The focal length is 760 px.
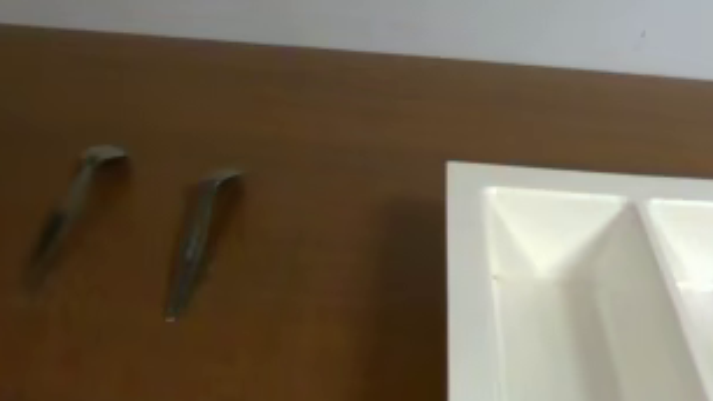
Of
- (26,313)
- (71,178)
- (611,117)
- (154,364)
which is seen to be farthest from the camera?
(611,117)

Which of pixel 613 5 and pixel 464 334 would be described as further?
pixel 613 5

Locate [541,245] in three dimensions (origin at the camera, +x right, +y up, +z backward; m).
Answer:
(0.090, -0.022, -0.360)

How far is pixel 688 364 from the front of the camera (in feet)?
0.875

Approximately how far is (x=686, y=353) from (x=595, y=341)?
6.9cm

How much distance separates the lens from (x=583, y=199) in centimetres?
34.5

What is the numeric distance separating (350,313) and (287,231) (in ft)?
0.239

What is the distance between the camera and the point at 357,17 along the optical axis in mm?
607

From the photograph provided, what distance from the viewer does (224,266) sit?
384mm

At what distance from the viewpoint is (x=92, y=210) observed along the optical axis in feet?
1.392

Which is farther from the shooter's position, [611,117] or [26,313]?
[611,117]

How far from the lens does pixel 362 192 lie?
1.458 ft

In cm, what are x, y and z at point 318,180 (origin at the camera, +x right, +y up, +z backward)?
(-2.2, 1.2, -45.4)

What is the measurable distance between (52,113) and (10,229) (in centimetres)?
13.3

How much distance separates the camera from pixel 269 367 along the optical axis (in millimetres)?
328

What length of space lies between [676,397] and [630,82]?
0.368m

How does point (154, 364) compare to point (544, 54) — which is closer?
point (154, 364)

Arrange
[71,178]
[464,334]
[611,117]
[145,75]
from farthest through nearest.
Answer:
[145,75], [611,117], [71,178], [464,334]

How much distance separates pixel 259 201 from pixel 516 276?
15.4cm

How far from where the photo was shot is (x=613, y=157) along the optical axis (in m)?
0.484

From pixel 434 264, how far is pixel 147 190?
17.3 centimetres

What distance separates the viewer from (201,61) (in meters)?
0.593

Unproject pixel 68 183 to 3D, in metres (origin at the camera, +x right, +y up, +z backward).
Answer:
(-0.165, 0.010, -0.446)
